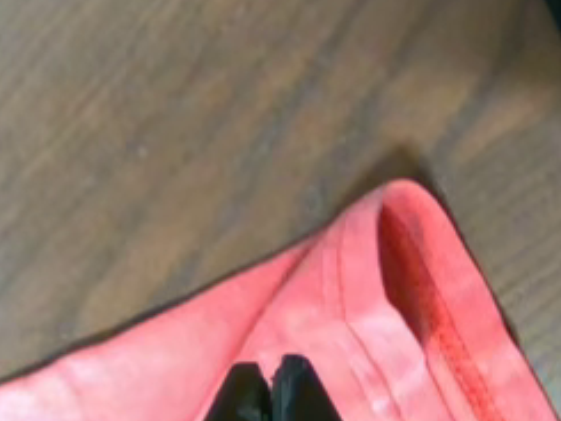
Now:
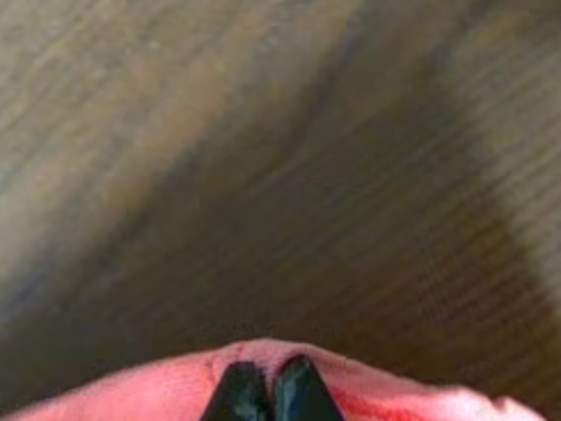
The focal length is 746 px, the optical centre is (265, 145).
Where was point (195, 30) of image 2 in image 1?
[183, 138]
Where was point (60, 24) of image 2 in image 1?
[49, 131]
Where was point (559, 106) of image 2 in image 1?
[559, 215]
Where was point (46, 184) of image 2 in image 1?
[40, 295]
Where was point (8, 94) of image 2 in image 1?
out of view
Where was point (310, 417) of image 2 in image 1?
on the gripper
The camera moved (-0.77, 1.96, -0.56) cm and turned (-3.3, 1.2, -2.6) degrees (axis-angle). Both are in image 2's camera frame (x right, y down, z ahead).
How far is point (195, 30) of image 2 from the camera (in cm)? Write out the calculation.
Match in image 1: (183, 138)
Lens distortion: small
With the camera's turn undone = (183, 138) rotated by (3.3, -1.2, 2.6) degrees = (168, 91)
Disparity in y = 91 - 30 = 61 px
Pixels from centre = 91 - 145 = -54 px
Depth = (focal length * move down - pixels from centre * move ahead) / disparity = (746 * 1.96 - (-54) * (-0.56)) / 61 = (1462.16 - 30.24) / 61 = 1431.92 / 61 = 23.5 cm
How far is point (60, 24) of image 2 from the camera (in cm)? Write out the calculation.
Match in image 1: (49, 131)
Lens distortion: small
With the camera's turn undone = (49, 131) rotated by (3.3, -1.2, 2.6) degrees = (33, 77)
Disparity in y = 77 - 24 = 53 px
Pixels from centre = 77 - 145 = -68 px
Depth = (focal length * move down - pixels from centre * move ahead) / disparity = (746 * 1.96 - (-68) * (-0.56)) / 53 = (1462.16 - 38.08) / 53 = 1424.08 / 53 = 26.9 cm
